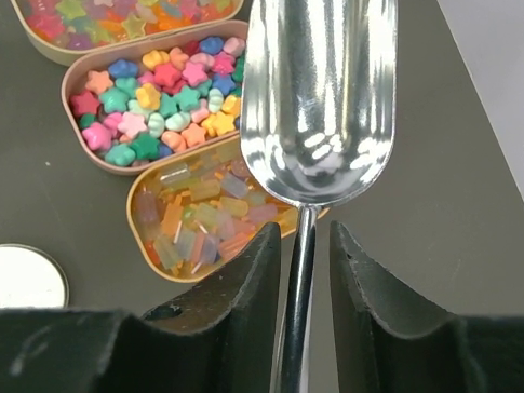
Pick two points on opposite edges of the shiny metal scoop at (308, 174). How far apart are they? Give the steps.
Real size ≈ 4.4 cm
Edge pixels: (253, 173), (377, 176)
Size in pixels = √((377 - 253)² + (176 - 173)²) = 124 px
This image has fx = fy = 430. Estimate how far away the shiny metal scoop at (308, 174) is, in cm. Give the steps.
Depth = focal length × real size / size in pixels = 430 × 4.4 / 124 = 15.3 cm
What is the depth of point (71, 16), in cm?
35.3
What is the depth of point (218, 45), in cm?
40.2
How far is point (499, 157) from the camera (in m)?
0.595
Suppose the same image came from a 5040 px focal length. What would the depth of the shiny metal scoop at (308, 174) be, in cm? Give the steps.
Depth = focal length × real size / size in pixels = 5040 × 4.4 / 124 = 178.8 cm
